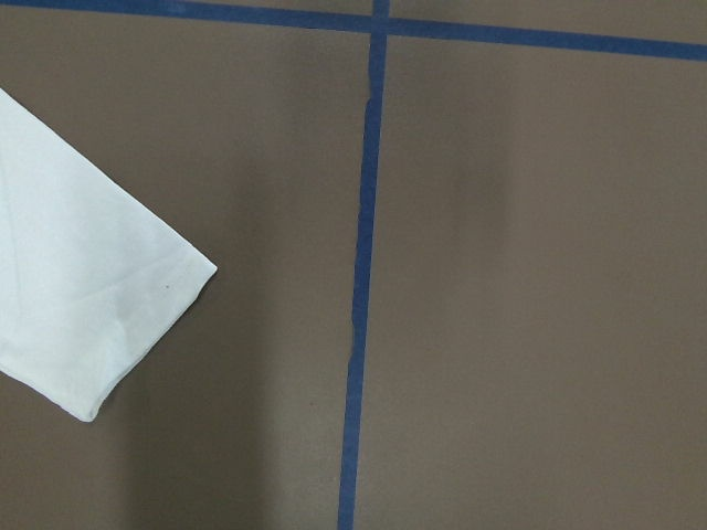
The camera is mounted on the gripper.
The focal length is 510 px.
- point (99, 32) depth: 0.298 meters
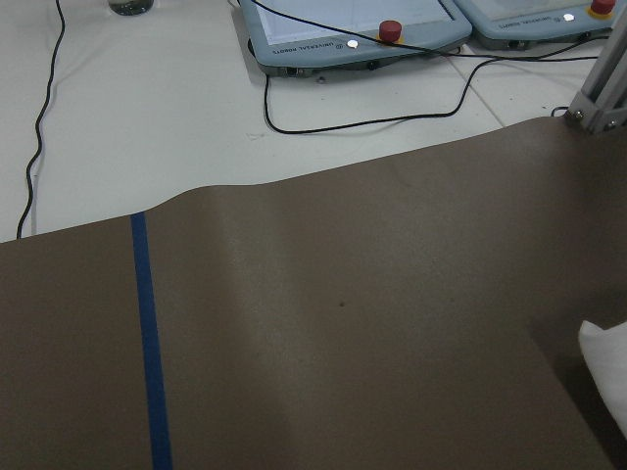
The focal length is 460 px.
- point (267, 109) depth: 0.570 meters
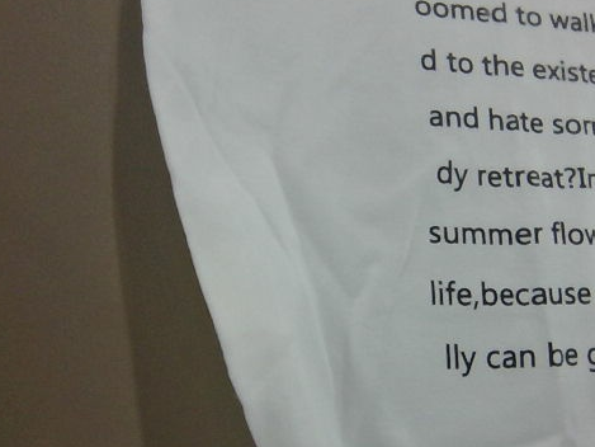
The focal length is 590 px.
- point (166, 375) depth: 0.186 meters
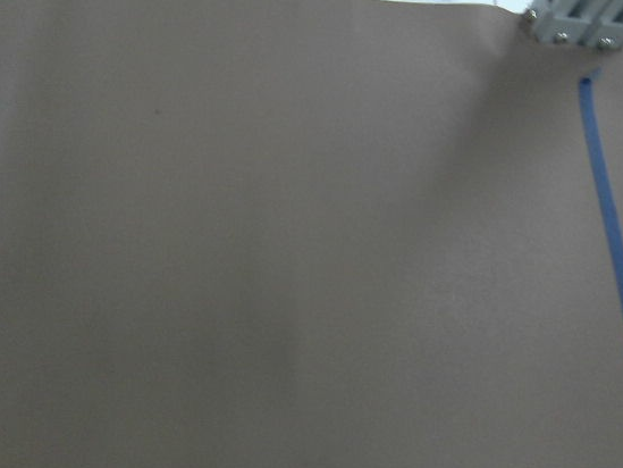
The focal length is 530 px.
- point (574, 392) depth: 0.275 meters
